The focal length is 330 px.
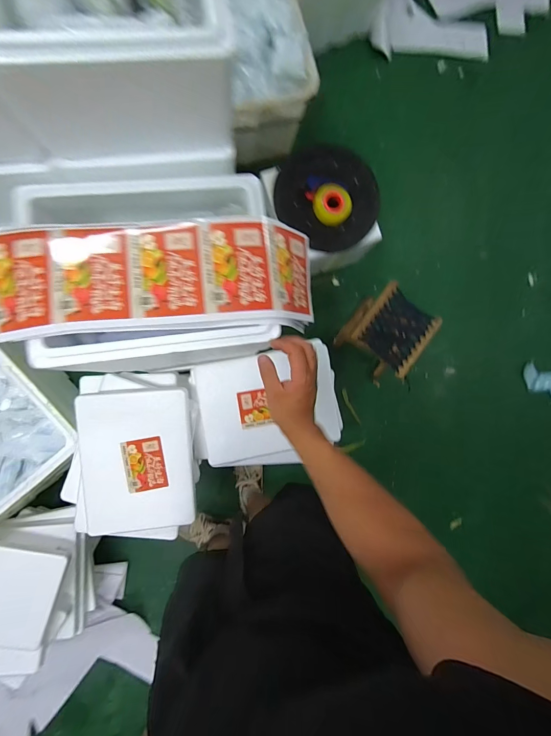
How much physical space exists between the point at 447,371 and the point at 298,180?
3.463 feet

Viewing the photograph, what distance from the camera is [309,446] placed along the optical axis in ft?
1.496

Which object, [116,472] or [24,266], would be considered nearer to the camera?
[24,266]

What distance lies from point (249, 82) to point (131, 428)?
1.134m

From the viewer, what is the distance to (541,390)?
61.24 inches

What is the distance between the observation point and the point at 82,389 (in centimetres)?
90.8

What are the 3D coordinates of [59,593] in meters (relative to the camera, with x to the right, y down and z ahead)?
(-0.637, 0.664, 0.978)

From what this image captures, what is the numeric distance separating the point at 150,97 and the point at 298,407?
0.455m

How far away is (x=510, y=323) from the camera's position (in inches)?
63.04

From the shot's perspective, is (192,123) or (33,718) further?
(33,718)

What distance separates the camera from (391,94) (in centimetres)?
154.5

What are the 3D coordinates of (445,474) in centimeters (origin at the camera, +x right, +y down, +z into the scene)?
(83.2, 51.8, 159.7)

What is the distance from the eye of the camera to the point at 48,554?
37.71 inches

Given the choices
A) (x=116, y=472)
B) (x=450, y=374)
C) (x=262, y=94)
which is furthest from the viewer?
(x=450, y=374)

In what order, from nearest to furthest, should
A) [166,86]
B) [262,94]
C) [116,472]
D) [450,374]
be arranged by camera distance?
[166,86]
[116,472]
[262,94]
[450,374]

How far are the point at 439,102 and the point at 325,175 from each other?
36.72 inches

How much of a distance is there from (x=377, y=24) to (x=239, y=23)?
0.908 meters

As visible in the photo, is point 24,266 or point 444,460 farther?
point 444,460

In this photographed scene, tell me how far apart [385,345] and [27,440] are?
1262 millimetres

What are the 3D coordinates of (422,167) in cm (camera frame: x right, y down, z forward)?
(72.1, -97.8, 159.0)

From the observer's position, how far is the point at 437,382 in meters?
1.509

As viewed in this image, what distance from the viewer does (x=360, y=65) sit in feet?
4.965

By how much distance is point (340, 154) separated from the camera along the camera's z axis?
1175 millimetres
